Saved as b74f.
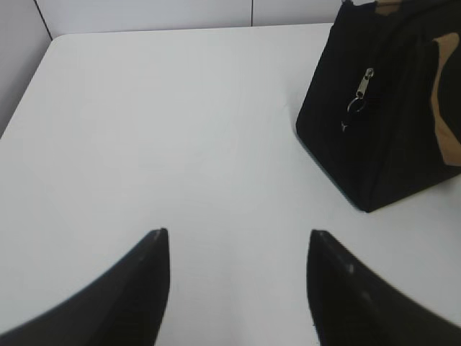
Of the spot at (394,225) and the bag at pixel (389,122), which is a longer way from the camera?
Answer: The spot at (394,225)
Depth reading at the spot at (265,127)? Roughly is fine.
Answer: 514 mm
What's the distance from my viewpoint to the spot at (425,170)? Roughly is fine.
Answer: 400 mm
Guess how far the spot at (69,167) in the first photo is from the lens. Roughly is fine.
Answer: 464 mm
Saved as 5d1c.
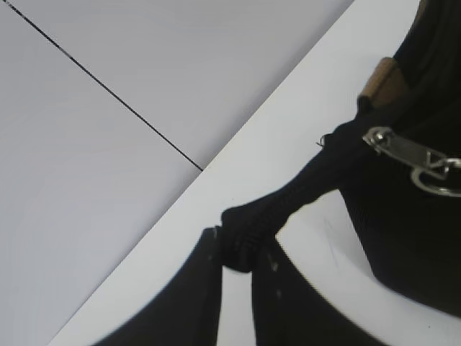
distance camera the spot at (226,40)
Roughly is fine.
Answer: 459 mm
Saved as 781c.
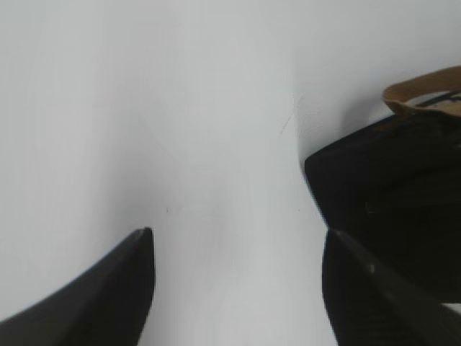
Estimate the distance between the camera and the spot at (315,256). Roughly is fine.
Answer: 380 mm
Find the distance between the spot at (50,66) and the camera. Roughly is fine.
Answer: 402 mm
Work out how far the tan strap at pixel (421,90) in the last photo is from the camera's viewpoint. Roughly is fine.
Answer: 382 mm
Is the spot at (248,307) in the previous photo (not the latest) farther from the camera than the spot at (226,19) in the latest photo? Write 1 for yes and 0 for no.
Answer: 0
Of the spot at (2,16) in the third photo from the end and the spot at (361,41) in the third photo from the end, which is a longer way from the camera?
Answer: The spot at (2,16) in the third photo from the end
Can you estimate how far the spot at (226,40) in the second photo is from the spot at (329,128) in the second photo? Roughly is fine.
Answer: 173 mm
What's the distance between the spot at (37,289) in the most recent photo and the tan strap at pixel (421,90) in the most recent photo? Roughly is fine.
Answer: 447 mm
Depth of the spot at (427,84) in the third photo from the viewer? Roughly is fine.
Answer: 376 mm
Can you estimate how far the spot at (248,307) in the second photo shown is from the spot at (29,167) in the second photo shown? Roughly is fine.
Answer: 270 mm
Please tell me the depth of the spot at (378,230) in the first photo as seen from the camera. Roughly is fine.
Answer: 397 mm
